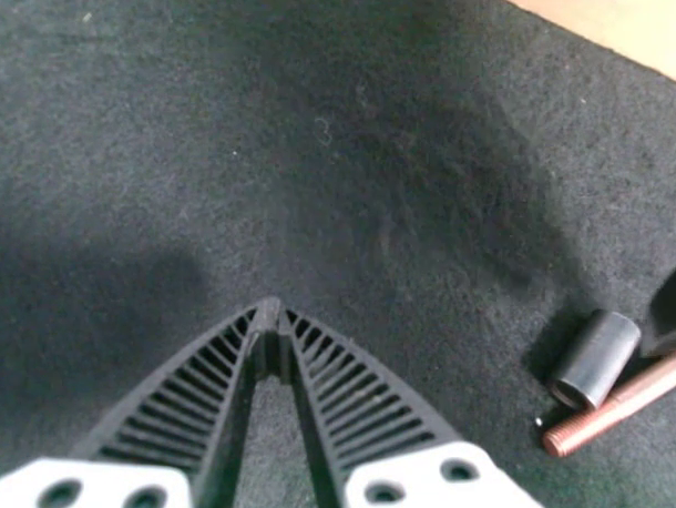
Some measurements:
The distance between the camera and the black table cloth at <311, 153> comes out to 6.5 inches.
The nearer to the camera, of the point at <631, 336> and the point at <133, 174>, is the point at <133, 174>.
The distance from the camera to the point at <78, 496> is 2.7 inches.
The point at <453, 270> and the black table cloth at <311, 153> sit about 2.4 inches from each other.
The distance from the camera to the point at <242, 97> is 6.3 inches.
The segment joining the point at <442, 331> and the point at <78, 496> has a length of 4.7 inches.
